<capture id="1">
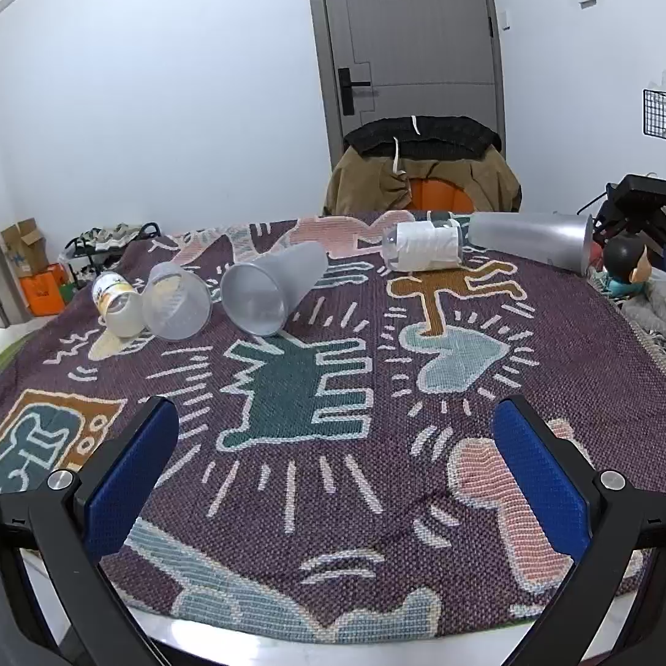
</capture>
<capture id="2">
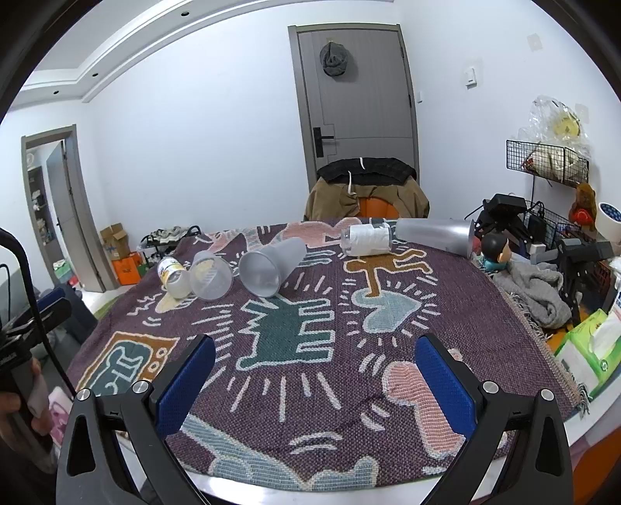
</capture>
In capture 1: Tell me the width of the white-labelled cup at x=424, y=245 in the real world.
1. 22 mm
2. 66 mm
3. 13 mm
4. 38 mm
2

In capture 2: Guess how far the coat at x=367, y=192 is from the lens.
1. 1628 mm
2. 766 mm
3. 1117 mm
3

